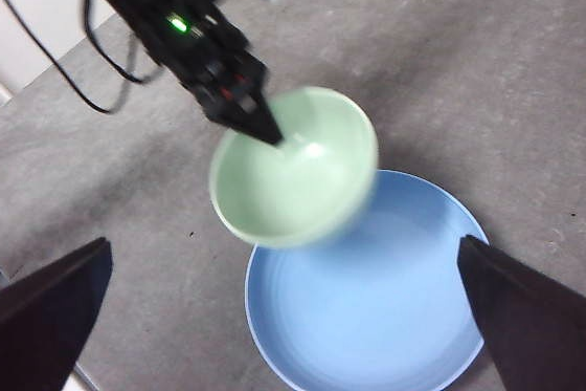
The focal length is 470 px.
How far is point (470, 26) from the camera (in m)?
0.555
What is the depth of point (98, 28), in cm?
83.5
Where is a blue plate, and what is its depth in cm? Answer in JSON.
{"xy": [363, 311], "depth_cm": 37.6}
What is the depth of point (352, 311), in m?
0.378
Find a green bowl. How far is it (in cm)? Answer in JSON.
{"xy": [289, 194], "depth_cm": 40.1}
